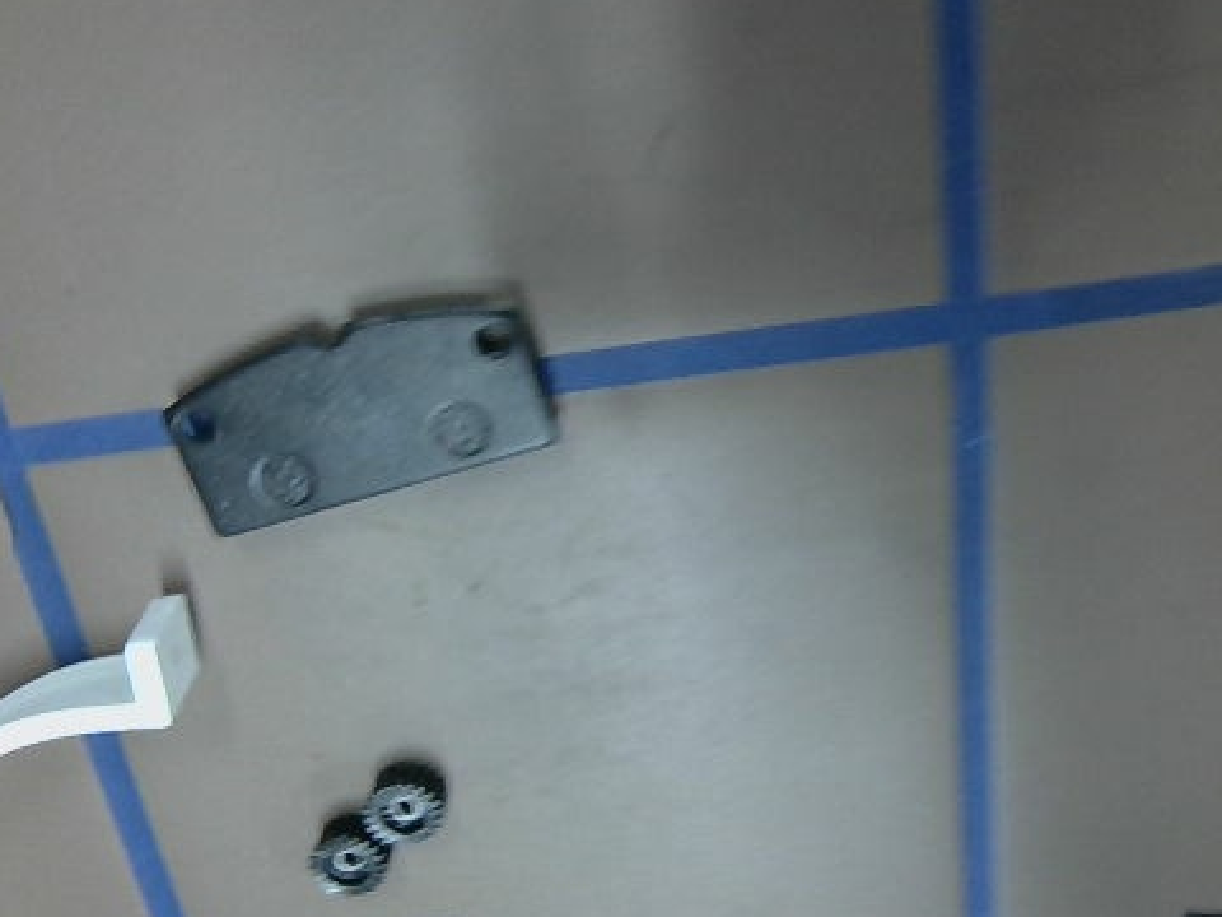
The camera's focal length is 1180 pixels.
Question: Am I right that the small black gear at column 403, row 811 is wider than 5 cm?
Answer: nope

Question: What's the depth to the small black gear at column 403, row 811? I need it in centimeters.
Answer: 33.2 cm

